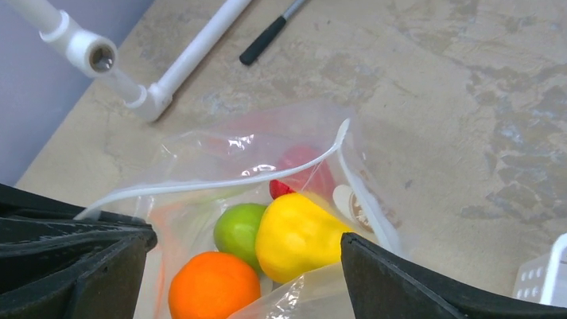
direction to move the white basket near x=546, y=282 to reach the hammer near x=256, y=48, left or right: left
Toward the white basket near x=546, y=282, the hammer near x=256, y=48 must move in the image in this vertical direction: down.
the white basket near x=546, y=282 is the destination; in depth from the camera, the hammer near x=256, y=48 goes closer
